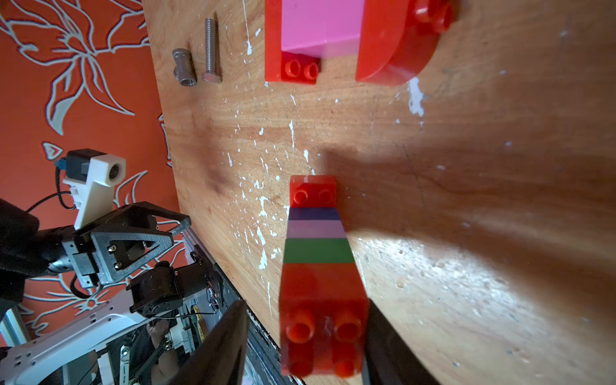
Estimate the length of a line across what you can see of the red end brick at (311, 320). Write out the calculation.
Actual size ~ 3.1 cm
Endpoints: (280, 320), (367, 320)
Size in the image = 367 - 280 = 87 px
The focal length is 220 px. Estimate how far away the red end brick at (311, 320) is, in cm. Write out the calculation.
Distance from the camera = focal length * actual size / size in the image = 220 * 3.1 / 87 = 7.8 cm
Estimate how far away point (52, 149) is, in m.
0.568
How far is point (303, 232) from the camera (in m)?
0.119
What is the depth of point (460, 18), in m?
0.090
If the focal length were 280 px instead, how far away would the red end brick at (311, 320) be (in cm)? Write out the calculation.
Distance from the camera = focal length * actual size / size in the image = 280 * 3.1 / 87 = 10.0 cm
